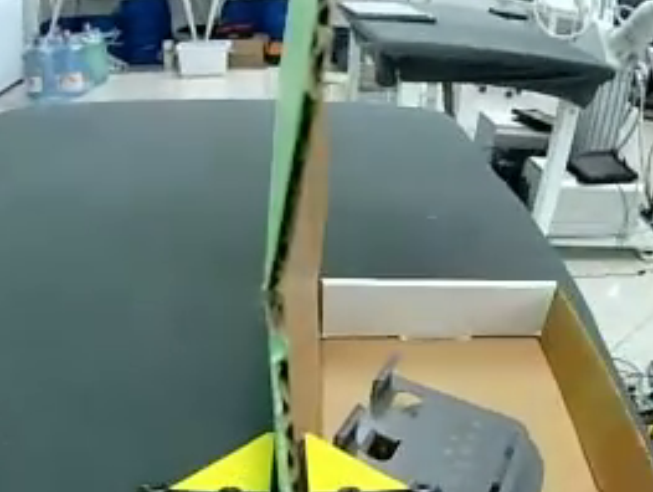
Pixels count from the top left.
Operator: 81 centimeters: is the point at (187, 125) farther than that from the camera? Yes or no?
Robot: No
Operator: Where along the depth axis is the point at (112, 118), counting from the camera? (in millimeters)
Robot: 625 millimeters
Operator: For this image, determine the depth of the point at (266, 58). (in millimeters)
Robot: 4116 millimeters
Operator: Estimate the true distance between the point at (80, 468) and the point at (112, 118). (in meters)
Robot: 0.522 meters
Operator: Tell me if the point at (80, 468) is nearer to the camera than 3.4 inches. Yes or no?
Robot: No
